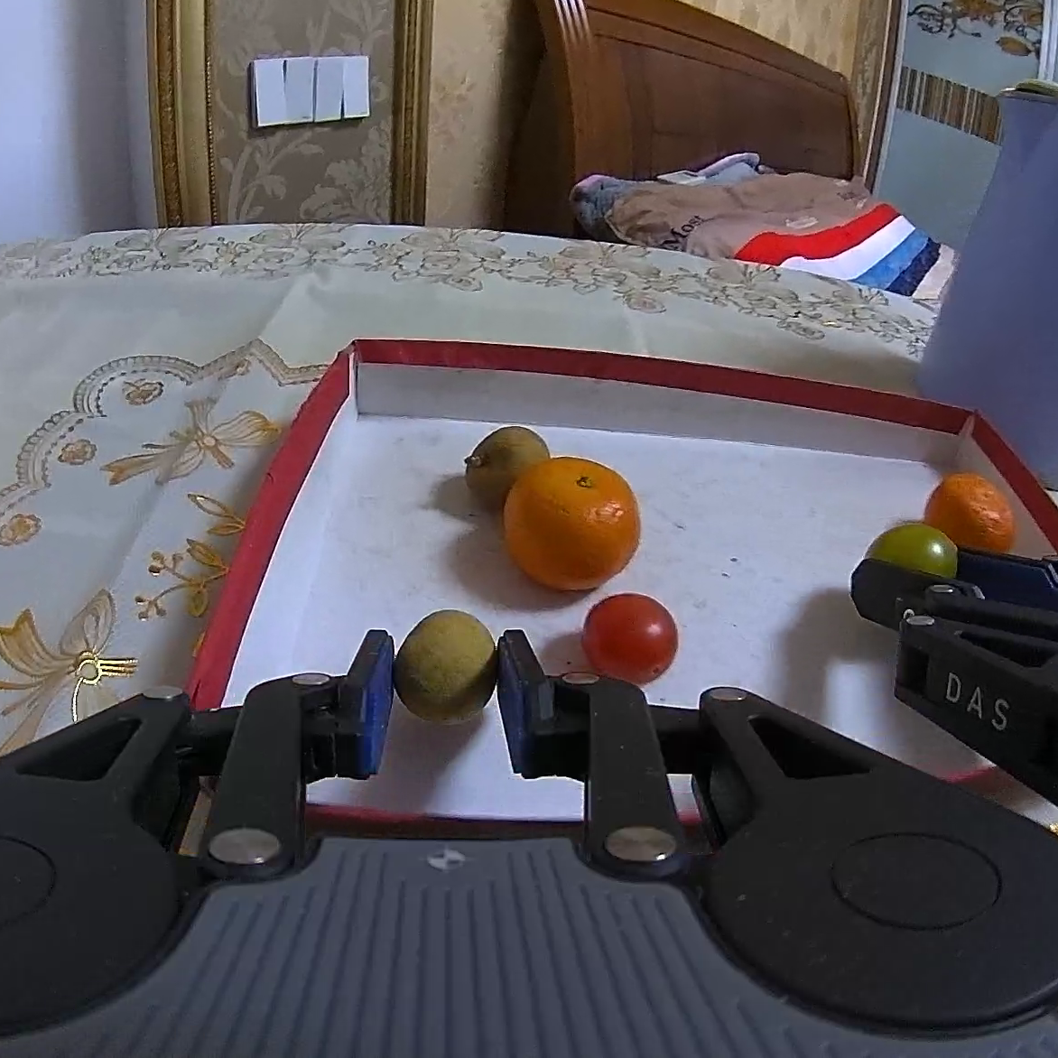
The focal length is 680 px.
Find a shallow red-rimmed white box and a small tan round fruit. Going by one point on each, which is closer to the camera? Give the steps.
Shallow red-rimmed white box: at (306, 435), depth ≈ 23.2 cm
Small tan round fruit: at (445, 668), depth ≈ 13.8 cm
Depths: 13.8 < 23.2
Closer to the camera: small tan round fruit
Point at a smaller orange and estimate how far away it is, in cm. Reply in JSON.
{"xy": [968, 511], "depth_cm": 21.5}
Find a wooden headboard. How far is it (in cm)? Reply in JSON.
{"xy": [677, 93], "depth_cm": 120.2}
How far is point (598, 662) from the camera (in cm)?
18.1
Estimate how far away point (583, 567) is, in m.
0.202
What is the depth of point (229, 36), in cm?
66.8
